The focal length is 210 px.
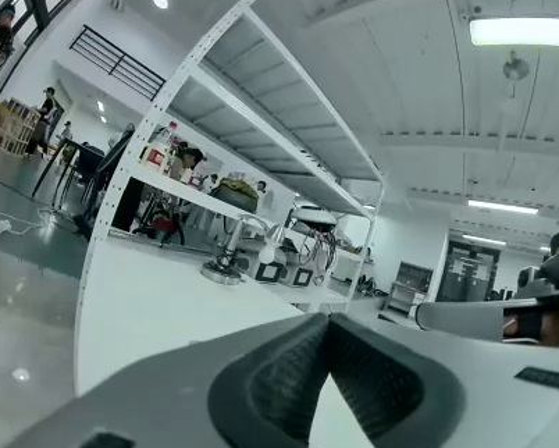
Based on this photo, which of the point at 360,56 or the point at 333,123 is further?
the point at 360,56

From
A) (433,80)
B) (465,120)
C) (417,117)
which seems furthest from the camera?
(417,117)

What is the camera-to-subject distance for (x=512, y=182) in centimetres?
205.9

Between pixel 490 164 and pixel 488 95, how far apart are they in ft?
4.659

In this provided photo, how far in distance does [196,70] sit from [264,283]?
1.204 meters

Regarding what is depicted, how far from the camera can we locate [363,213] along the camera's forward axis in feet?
5.807

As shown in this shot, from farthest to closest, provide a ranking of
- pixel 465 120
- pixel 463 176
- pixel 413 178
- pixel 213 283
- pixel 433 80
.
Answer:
1. pixel 413 178
2. pixel 463 176
3. pixel 465 120
4. pixel 433 80
5. pixel 213 283

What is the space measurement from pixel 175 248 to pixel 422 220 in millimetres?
5360

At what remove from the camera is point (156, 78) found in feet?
15.882

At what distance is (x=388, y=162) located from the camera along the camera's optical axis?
3.150m

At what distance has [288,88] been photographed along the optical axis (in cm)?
116.1

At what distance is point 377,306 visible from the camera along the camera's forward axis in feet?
14.507

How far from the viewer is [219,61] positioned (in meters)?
1.136

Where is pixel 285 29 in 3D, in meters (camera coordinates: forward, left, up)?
(1.438, 0.027, 1.703)

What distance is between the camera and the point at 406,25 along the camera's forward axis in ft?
3.504

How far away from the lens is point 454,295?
4707 millimetres

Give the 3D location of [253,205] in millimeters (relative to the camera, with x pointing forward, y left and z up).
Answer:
(1357, 166, 119)

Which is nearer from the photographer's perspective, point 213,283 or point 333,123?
point 213,283

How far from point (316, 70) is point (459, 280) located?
21.531 feet

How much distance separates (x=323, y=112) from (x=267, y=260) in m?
1.087

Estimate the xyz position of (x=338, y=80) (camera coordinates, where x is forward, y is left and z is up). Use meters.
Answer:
(1.995, -0.611, 1.637)

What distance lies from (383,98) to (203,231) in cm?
456.9

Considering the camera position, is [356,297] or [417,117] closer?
[417,117]
